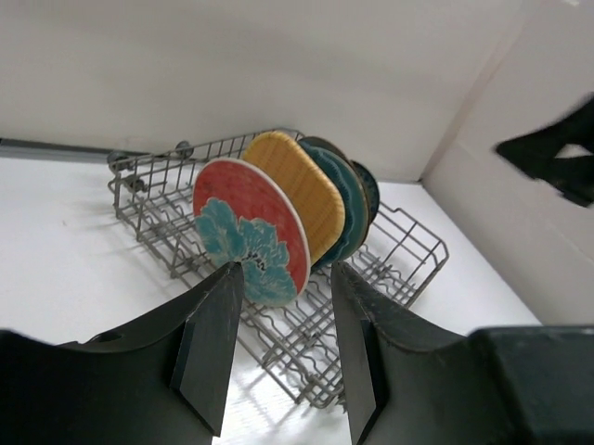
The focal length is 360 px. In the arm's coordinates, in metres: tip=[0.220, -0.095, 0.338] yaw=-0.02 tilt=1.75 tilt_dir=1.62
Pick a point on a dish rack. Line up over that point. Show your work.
Dish rack: at (290, 338)
Where the gripper would land: below the picture
Error right in the picture ≈ 0.109 m
Error up in the picture ≈ 0.190 m
Picture right, in the arm's axes = (cos(yaw), sin(yaw)) = (cos(-0.02), sin(-0.02)) = (1.000, -0.020)
Picture up, in the arm's axes = (-sin(yaw), cos(yaw)) = (0.020, 1.000)
Move = error right · picture right + error up · picture up = 0.109 · (1.000, -0.020) + 0.190 · (0.020, 1.000) = (0.113, 0.188) m
Target = tip + move = (0.220, -0.095) + (0.113, 0.188) = (0.333, 0.093) m
Length of the move = √(0.113² + 0.188²) = 0.219 m
Lined up before moving (within 0.02 m)? 0.219 ≥ 0.02, so no
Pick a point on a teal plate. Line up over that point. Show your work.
Teal plate: at (343, 176)
Where the gripper would land: below the picture
Error right in the picture ≈ 0.122 m
Error up in the picture ≈ 0.340 m
Picture right, in the arm's axes = (cos(yaw), sin(yaw)) = (cos(-0.02), sin(-0.02)) = (1.000, -0.020)
Picture up, in the arm's axes = (-sin(yaw), cos(yaw)) = (0.020, 1.000)
Move = error right · picture right + error up · picture up = 0.122 · (1.000, -0.020) + 0.340 · (0.020, 1.000) = (0.129, 0.338) m
Target = tip + move = (0.220, -0.095) + (0.129, 0.338) = (0.349, 0.243) m
Length of the move = √(0.129² + 0.338²) = 0.362 m
Lined up before moving (within 0.02 m)? 0.362 ≥ 0.02, so no
